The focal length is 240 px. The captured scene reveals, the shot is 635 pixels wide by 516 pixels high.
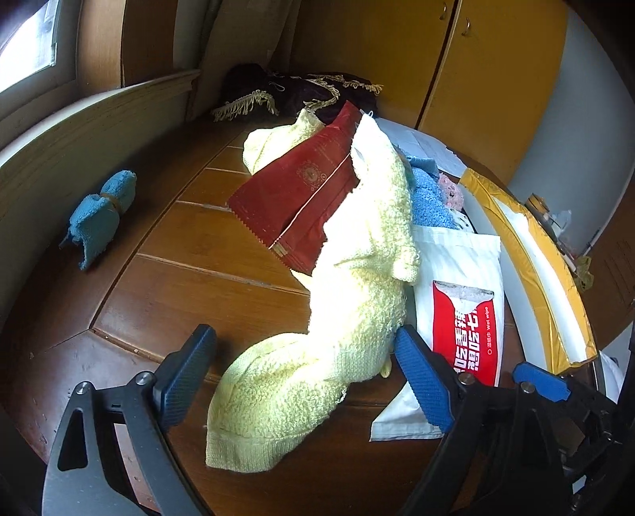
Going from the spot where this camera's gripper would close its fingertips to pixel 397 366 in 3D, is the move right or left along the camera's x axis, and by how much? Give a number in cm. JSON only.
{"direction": "right", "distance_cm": 5.4}

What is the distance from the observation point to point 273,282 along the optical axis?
0.152 metres

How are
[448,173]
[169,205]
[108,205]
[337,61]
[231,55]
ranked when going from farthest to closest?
[337,61] → [448,173] → [231,55] → [169,205] → [108,205]

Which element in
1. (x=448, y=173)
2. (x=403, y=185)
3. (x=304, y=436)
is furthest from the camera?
(x=448, y=173)

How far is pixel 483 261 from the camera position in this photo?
120mm

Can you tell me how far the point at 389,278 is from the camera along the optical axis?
0.101 m

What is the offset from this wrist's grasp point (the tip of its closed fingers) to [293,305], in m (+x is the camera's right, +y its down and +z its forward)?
(-0.007, -0.008, 0.013)

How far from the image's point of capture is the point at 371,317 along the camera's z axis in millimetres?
98

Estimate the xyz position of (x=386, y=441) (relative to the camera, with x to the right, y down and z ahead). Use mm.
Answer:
(42, 94, 97)

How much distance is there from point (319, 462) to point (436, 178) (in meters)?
0.252

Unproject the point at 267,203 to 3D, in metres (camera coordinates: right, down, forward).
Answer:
(-0.018, -0.028, 0.114)

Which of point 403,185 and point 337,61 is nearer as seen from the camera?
point 403,185

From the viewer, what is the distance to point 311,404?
9.1cm

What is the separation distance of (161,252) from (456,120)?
78.1 cm

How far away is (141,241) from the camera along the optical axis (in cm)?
15.4

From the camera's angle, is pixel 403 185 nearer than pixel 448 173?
Yes

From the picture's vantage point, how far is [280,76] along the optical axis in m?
0.398

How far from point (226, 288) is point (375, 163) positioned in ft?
0.358

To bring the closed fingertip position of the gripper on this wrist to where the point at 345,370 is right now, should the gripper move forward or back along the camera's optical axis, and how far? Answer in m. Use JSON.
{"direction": "back", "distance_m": 0.035}

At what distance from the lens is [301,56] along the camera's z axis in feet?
1.593

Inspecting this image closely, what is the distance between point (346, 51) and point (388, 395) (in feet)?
2.353

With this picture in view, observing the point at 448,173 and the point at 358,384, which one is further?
the point at 448,173

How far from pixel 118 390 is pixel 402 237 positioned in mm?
125

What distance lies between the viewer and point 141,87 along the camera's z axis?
17.1 centimetres

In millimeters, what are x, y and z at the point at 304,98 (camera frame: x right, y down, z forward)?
(-2, -300, 382)

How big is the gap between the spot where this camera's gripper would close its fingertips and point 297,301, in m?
0.019

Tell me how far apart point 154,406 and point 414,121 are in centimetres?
78.6
